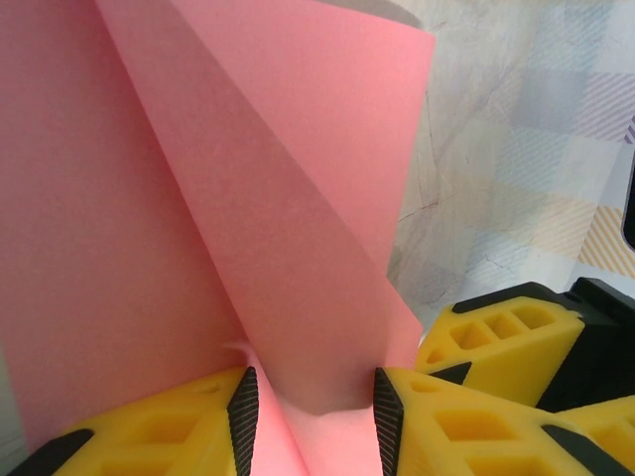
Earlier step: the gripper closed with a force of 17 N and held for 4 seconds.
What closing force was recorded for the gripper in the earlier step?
The gripper closed with a force of 17 N.
How far does the surface at (75,368) lie from the point of view of this shot? Answer in mm. Just the number.
62
I need to know if the surface at (194,372) is closer than 30 mm to the camera. (yes/no)
no
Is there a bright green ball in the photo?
No, there isn't.
Which lies at the greater depth: the folded ridge at (317,382) or the surface at (441,170)?
surface at (441,170)
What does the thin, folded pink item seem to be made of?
Paper or thin card
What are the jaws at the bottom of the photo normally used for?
They are used for gripping and holding objects.
